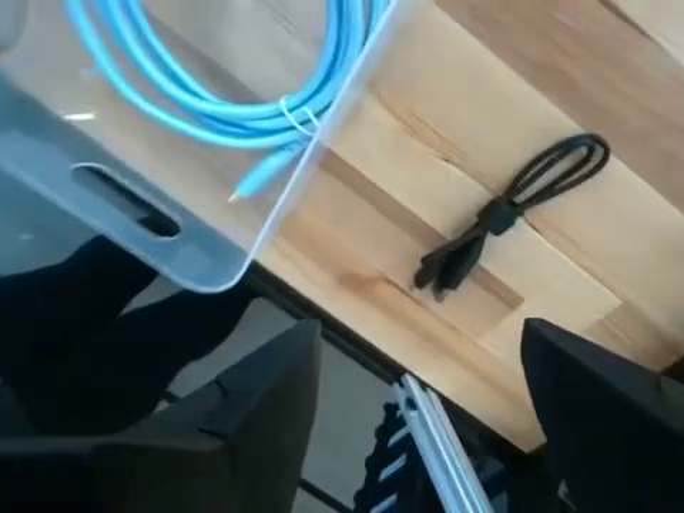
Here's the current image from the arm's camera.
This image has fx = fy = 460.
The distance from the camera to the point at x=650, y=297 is 239mm.
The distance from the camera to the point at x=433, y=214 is 255mm.
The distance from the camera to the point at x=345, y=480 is 1778mm.
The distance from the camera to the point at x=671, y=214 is 217mm.
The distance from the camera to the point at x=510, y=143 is 225mm.
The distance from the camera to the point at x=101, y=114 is 291mm.
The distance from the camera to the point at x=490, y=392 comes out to 302mm.
